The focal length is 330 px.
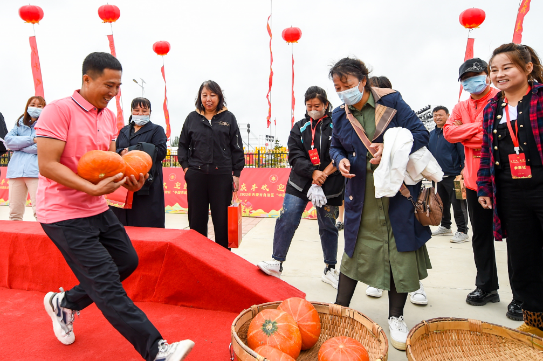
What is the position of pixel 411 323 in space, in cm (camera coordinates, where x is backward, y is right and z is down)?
(-243, 101, 102)

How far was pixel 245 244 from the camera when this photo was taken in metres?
4.79

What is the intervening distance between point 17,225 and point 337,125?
291cm

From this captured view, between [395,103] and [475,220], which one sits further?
[475,220]

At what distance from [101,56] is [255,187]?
18.3 ft

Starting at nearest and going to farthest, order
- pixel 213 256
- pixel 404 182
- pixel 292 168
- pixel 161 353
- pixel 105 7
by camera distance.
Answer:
pixel 161 353 < pixel 404 182 < pixel 213 256 < pixel 292 168 < pixel 105 7

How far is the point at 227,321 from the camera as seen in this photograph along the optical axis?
2.27m

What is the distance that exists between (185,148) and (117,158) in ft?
5.73

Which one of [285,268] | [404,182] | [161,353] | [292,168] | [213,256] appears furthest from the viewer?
[285,268]

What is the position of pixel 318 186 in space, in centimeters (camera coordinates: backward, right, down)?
(-293, 42, 5)

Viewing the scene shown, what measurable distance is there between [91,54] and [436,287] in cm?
326

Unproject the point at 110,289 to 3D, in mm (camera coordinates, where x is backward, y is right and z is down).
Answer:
(-1624, -742, 497)

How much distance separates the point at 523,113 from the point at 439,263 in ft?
7.60

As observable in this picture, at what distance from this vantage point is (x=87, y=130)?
1.77 metres

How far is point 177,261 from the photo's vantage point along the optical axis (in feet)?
7.99

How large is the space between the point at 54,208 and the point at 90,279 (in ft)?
1.30

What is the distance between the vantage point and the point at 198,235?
2.85 meters

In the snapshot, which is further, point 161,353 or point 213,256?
point 213,256

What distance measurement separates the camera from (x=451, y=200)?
523 centimetres

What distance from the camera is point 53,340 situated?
6.78 feet

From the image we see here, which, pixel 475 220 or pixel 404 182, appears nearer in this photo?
pixel 404 182

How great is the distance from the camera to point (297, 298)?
2.04m

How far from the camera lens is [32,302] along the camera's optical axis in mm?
2605
